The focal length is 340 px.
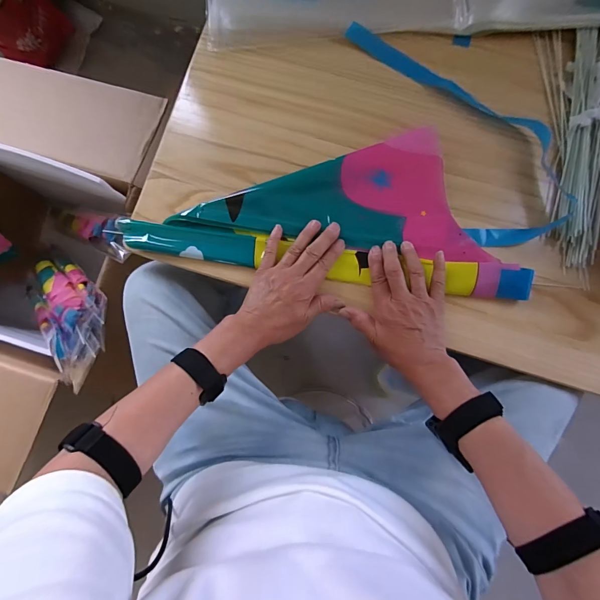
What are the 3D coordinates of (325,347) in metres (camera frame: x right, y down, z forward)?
(0.072, 0.132, 0.948)

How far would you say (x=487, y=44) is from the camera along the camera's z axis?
19.32 inches

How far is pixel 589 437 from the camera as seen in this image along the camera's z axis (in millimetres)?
1011

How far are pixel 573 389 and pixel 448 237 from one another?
0.243 m

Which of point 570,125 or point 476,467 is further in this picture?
point 570,125

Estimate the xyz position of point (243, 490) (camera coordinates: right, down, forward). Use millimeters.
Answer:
(-60, 202, 361)

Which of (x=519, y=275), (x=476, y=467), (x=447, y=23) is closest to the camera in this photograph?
(x=476, y=467)

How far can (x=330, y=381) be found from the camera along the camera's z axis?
945 millimetres

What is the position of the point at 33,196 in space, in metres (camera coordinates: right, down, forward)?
(-0.710, -0.275, 0.909)

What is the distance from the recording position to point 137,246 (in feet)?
1.519

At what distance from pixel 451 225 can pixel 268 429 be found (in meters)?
0.361

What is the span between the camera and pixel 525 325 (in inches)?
17.08

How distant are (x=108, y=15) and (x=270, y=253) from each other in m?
1.176

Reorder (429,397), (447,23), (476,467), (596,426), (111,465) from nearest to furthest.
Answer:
(111,465), (476,467), (429,397), (447,23), (596,426)

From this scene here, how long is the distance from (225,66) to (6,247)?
714 mm

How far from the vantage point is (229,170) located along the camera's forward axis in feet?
1.614

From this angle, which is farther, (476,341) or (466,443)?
(476,341)

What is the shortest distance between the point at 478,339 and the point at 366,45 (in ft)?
1.446

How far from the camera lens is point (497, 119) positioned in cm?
47.3

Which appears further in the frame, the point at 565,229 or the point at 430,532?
the point at 565,229

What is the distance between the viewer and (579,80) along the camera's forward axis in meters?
0.463

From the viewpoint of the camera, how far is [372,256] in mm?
448

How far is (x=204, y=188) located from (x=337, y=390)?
2.149ft
